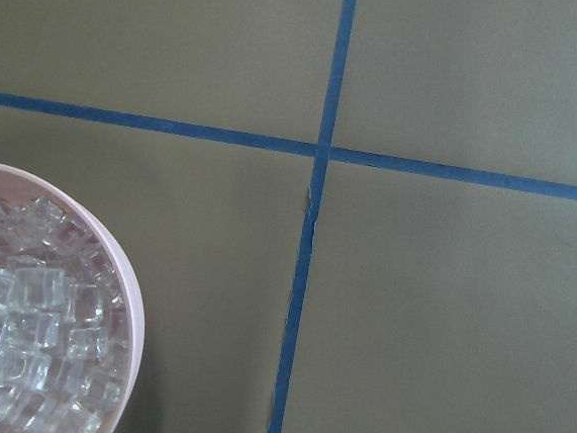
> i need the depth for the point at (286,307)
347 millimetres.
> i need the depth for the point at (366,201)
350 millimetres.
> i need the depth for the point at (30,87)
365 millimetres.
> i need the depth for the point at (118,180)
358 millimetres.
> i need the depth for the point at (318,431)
341 millimetres.
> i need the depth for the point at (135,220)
356 millimetres.
